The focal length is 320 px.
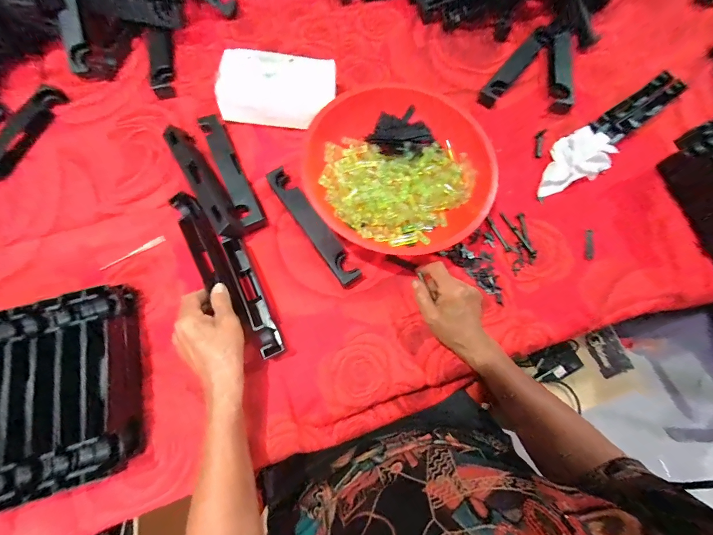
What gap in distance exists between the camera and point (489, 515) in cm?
24.3

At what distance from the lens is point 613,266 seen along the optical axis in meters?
0.497

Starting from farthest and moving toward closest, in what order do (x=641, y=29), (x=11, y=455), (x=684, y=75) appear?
1. (x=641, y=29)
2. (x=684, y=75)
3. (x=11, y=455)

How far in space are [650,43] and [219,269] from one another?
0.999m

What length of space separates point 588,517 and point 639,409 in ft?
2.970

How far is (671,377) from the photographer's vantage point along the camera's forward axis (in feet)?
2.871

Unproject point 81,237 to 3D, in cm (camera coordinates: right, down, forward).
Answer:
(-37.2, -4.0, 43.4)

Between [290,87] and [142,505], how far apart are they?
1.779 ft

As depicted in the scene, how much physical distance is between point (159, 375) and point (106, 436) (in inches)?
2.92

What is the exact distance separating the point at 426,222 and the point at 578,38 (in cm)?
47.4

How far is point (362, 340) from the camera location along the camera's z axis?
41.4cm

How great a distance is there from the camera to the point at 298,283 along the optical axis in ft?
1.395

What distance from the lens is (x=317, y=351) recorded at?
1.325 feet

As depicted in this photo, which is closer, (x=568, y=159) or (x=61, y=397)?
(x=61, y=397)

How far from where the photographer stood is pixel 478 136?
1.433ft

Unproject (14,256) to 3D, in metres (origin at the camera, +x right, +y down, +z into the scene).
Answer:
(-0.440, -0.014, 0.412)

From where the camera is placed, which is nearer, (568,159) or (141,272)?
(141,272)

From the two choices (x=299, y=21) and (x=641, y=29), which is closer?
(x=299, y=21)

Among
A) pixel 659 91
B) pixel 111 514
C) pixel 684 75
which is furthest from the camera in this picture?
pixel 684 75

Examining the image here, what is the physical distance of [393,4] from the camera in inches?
23.09

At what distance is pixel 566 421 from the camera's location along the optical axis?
0.352 m

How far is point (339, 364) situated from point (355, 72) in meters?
0.493

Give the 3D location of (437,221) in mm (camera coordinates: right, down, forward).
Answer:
(111, -63, 442)
